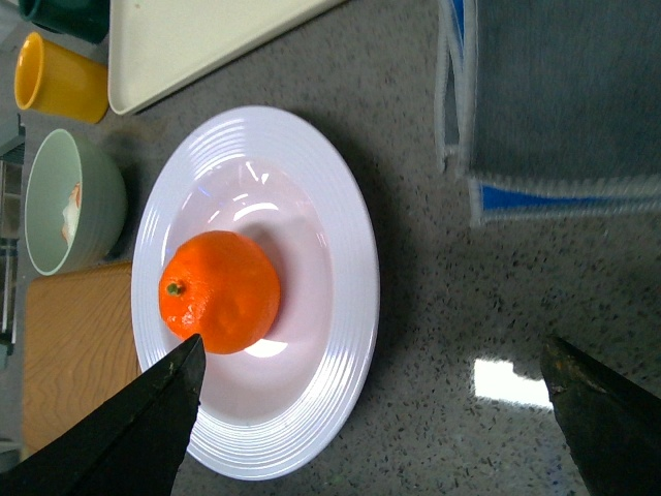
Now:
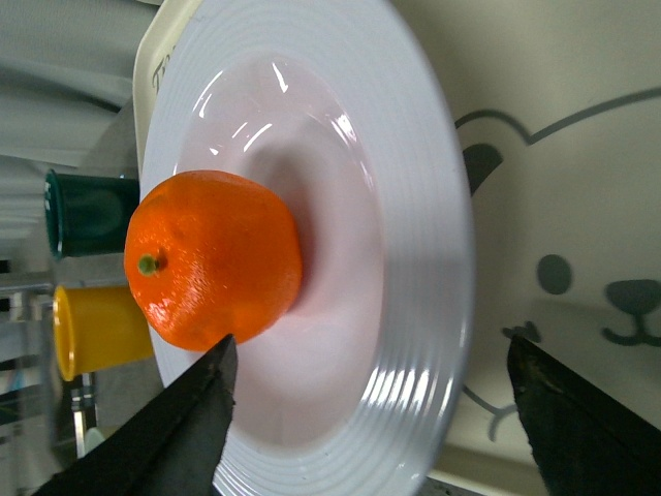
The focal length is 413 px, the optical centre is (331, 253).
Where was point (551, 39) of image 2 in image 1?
out of view
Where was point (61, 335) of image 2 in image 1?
[24, 71]
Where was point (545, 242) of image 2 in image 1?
out of view
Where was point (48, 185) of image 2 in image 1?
out of view
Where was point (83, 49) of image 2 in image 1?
out of view
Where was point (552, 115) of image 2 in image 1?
out of view
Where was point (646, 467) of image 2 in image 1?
on the gripper
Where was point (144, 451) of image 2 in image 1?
on the gripper
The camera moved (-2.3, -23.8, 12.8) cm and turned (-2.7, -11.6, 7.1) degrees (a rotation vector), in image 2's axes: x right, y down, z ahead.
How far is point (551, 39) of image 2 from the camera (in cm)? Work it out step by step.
Match in image 1: out of view, so can't triangulate
Depth by eye ≈ 10.3 cm
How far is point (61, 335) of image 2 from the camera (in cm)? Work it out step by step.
Match in image 1: (24, 71)
Lens distortion: small
Corrected for the turn = (24, 71) rotated by (2.7, 11.6, -7.1) degrees = (116, 102)
Disparity in y = 102 − 335 = -233 px
Pixels from centre = 102 − 253 = -151 px
Depth = (focal length × move down − pixels from centre × move ahead) ÷ disparity = (413 × (-23.8) − (-151) × 12.8) ÷ (-233) = (-9829.4 − (-1932.8)) ÷ (-233) = -7896.6 ÷ (-233) = 33.9 cm
